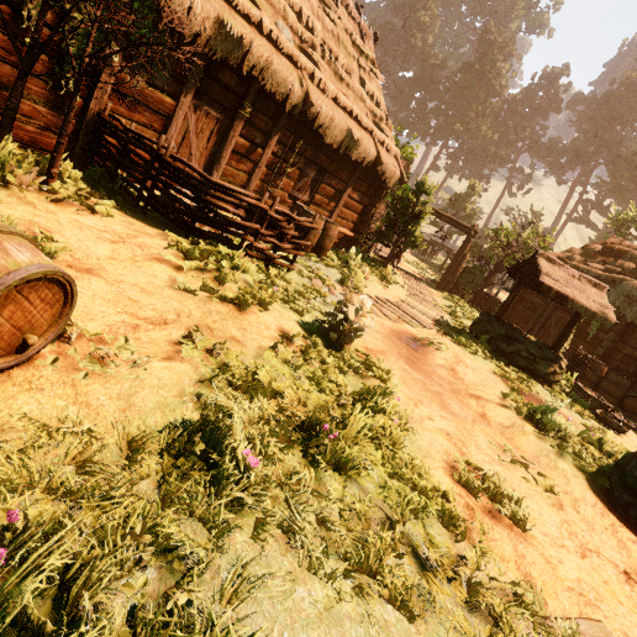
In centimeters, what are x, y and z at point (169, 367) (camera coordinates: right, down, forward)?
(-111, 35, 301)

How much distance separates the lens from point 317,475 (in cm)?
268

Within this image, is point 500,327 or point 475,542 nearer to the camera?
point 475,542

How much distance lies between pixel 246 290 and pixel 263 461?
2.94 metres

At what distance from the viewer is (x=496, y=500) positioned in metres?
3.85

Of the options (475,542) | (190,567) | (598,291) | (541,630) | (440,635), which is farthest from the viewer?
(598,291)

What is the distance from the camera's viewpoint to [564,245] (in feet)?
255

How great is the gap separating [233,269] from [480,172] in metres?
60.2

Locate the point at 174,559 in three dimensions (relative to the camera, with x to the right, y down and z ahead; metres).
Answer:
(-0.61, 1.02, 1.77)

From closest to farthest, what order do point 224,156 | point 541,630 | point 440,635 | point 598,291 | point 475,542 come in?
1. point 440,635
2. point 541,630
3. point 475,542
4. point 224,156
5. point 598,291

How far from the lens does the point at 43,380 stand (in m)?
2.37

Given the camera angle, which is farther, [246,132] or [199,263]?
[246,132]

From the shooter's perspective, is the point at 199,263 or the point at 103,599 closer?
the point at 103,599

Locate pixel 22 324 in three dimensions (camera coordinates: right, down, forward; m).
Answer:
(-1.62, 0.02, 2.21)

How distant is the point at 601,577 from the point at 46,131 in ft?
30.9

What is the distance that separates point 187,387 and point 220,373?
0.27m

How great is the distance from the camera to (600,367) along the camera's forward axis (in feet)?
44.3

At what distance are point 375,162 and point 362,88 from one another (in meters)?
2.44

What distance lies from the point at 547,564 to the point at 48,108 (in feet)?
29.0

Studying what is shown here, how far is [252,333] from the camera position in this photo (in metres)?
4.34

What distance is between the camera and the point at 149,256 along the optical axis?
15.9 ft

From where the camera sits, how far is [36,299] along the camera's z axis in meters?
2.19

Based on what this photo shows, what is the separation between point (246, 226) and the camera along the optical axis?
5.90 m
